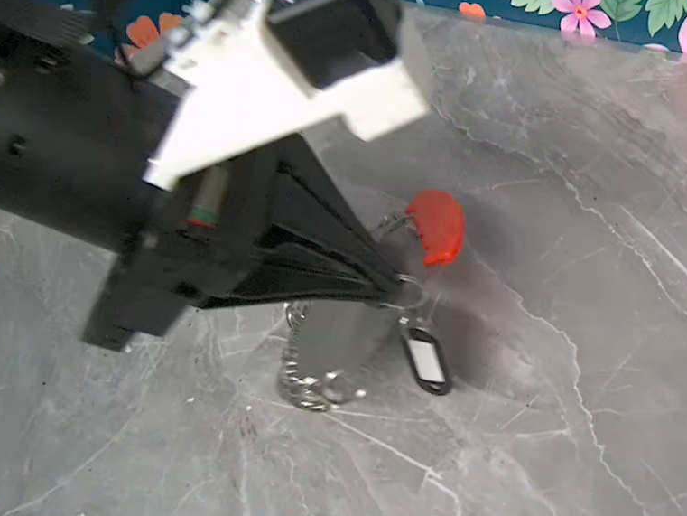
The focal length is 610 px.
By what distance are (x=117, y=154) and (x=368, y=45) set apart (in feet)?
0.299

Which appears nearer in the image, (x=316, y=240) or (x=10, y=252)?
(x=316, y=240)

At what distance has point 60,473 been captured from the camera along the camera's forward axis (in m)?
0.434

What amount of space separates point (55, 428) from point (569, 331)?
315 millimetres

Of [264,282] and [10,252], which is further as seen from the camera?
[10,252]

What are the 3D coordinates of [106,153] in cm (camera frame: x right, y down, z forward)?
(-6.8, -3.1, 23.3)

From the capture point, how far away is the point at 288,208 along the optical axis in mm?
260

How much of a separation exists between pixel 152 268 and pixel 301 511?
0.606 feet

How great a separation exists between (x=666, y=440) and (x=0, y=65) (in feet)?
0.989

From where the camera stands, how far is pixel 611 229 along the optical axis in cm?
38.6

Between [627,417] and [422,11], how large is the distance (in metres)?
0.497

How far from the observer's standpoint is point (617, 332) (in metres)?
0.338

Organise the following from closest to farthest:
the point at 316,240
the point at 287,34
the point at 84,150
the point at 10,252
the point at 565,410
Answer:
the point at 287,34 → the point at 84,150 → the point at 316,240 → the point at 565,410 → the point at 10,252

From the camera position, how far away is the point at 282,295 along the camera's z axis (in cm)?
28.7

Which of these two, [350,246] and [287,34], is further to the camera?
[350,246]

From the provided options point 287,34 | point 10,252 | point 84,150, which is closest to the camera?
point 287,34

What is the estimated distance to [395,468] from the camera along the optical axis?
346mm

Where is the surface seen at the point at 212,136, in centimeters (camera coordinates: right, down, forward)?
(-3.6, -3.5, 21.5)

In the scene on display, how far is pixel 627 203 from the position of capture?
1.295 feet

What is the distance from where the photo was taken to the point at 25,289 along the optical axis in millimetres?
557

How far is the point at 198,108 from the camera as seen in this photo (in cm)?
21.8

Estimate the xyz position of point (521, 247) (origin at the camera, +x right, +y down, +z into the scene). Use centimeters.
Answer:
(11.9, -0.7, 40.7)

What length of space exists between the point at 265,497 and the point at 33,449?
15.7 cm
